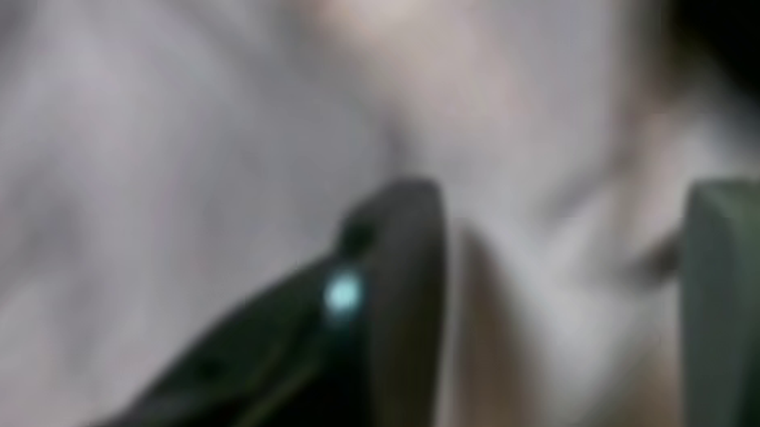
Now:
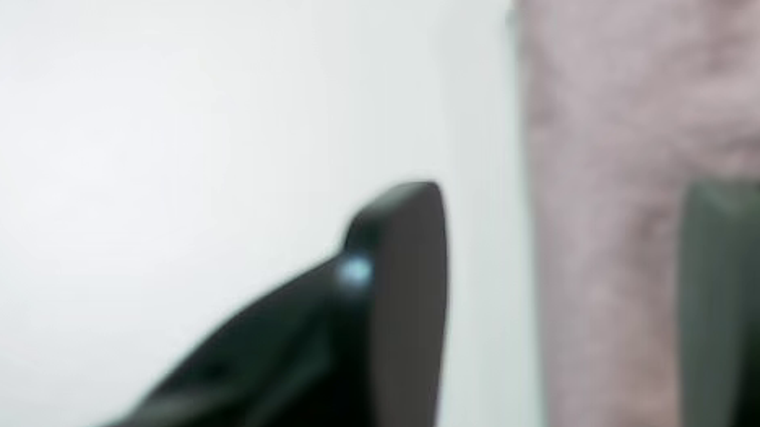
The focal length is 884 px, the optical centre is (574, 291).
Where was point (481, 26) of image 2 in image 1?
out of view
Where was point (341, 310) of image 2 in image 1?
on the gripper
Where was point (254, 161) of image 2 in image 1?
out of view
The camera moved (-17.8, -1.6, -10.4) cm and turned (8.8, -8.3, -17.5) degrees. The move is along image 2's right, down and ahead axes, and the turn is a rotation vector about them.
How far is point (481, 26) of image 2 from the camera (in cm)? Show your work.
In image 1: out of view, so can't triangulate
Depth by eye ≈ 23.1 cm
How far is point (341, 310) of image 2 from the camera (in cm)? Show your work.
In image 1: it moves with the camera, so can't triangulate
Depth by eye ≈ 8.9 cm
